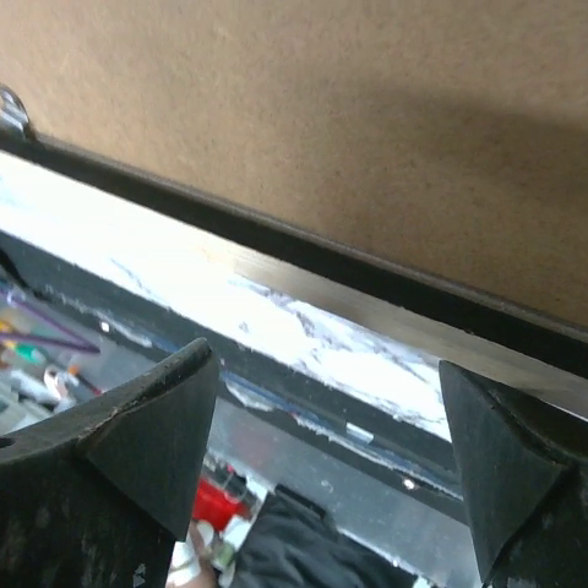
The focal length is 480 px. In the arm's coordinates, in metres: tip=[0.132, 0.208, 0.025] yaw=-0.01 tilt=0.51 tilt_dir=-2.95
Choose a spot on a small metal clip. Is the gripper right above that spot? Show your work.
Small metal clip: pixel (14, 113)
Where the gripper would land: (356, 317)
Error right in the picture ≈ -0.131 m
Error up in the picture ≈ 0.038 m
Picture right, in the arm's axes = (cos(yaw), sin(yaw)) = (cos(-0.01), sin(-0.01)) = (1.000, -0.010)
Picture up, in the arm's axes = (-sin(yaw), cos(yaw)) = (0.010, 1.000)
Move = error right · picture right + error up · picture up = -0.131 · (1.000, -0.010) + 0.038 · (0.010, 1.000) = (-0.131, 0.039) m
Target = tip + move = (0.132, 0.208) + (-0.131, 0.039) = (0.001, 0.247) m
Length of the move = √((-0.131)² + 0.039²) = 0.137 m
Lined up (within 0.02 m)? 0.137 ≥ 0.02, so no
